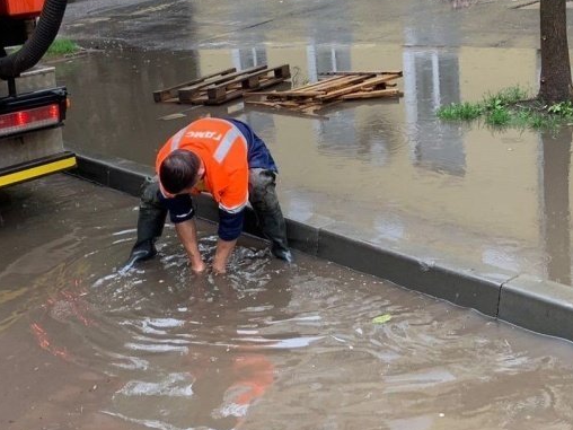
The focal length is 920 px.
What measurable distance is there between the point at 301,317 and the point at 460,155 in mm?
2505

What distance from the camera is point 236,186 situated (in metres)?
4.98

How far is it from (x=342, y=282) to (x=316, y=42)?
27.2ft

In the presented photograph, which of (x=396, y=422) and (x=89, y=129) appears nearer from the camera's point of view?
(x=396, y=422)

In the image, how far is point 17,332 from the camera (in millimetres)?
4592

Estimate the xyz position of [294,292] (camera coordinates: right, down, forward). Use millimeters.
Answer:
(44, 411, 4831)

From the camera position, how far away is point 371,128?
757 cm

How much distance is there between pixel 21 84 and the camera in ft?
19.5

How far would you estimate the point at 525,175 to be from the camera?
5.99 meters

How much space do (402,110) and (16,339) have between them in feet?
15.0

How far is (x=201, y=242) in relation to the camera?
5757 millimetres

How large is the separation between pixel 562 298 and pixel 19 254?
131 inches

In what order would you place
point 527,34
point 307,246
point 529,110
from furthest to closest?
1. point 527,34
2. point 529,110
3. point 307,246

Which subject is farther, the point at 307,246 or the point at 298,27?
the point at 298,27

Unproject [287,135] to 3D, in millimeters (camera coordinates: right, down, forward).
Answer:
(2, -644, 7526)

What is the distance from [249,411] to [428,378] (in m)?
0.77

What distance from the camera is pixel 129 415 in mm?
3747

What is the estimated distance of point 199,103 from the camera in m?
9.10

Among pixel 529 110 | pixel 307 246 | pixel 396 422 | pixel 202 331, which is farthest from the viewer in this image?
pixel 529 110

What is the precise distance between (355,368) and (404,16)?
36.4 feet

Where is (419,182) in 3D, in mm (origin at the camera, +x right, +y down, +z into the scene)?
(855, -210, 6006)

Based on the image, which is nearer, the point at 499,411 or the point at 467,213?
the point at 499,411

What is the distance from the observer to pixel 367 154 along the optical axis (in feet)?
22.3
